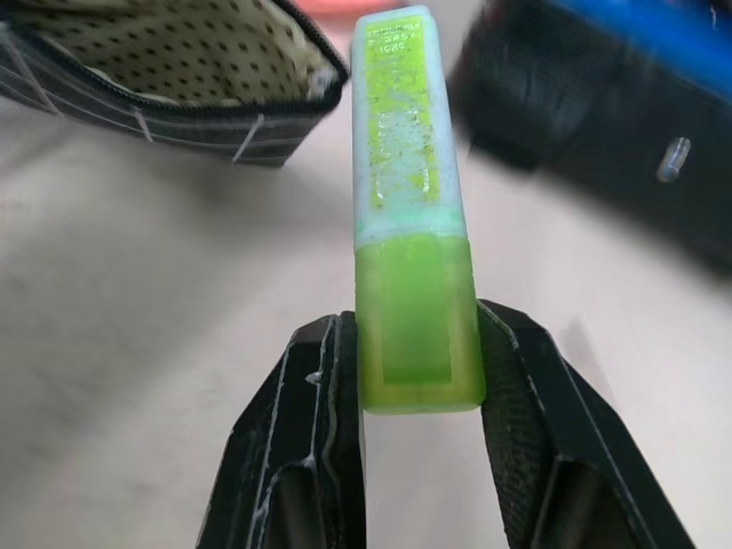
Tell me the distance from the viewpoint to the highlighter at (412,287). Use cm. I'd say 8.9 centimetres.
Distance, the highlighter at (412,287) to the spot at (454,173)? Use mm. ~32 millimetres
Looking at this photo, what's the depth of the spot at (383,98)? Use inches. 4.5 inches.
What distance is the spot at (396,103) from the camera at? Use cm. Roughly 11.3 centimetres from the viewpoint.
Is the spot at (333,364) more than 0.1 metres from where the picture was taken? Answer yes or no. no
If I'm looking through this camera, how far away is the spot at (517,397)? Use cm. It's roughly 6.8 centimetres from the lens.
